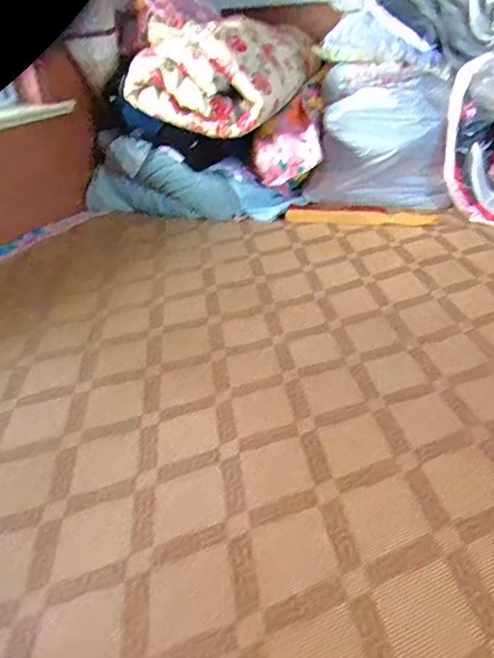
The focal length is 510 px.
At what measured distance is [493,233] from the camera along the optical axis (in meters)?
1.262

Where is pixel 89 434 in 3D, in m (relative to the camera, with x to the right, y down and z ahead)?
(-0.240, 0.161, 0.784)

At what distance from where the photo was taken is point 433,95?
1353 millimetres

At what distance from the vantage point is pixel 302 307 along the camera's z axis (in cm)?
107.4

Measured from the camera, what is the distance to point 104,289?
1205 mm

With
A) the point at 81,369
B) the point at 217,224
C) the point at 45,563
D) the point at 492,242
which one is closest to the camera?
the point at 45,563

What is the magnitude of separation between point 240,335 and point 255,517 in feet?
1.351

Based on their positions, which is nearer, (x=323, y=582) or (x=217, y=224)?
(x=323, y=582)

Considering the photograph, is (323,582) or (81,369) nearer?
(323,582)

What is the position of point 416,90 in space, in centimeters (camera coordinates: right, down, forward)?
(45.0, -63.3, 136.2)

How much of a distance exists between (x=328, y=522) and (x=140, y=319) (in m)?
0.596

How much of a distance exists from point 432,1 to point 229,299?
1.001 metres

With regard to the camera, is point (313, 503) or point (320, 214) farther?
point (320, 214)

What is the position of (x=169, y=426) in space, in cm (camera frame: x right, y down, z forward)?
(-11.9, 15.0, 78.9)

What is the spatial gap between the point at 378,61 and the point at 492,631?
1.372m

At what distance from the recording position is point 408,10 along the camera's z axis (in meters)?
1.340

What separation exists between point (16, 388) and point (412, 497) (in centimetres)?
64.9

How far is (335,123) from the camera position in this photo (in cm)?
135.4

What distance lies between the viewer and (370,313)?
102.3 cm

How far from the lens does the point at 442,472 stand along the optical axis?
67.5 centimetres

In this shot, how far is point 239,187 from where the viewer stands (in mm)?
1478

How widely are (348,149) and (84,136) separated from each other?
78.0cm

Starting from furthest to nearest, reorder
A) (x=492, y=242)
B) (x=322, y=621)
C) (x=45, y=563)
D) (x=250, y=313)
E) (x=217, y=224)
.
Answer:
(x=217, y=224) > (x=492, y=242) > (x=250, y=313) > (x=45, y=563) > (x=322, y=621)
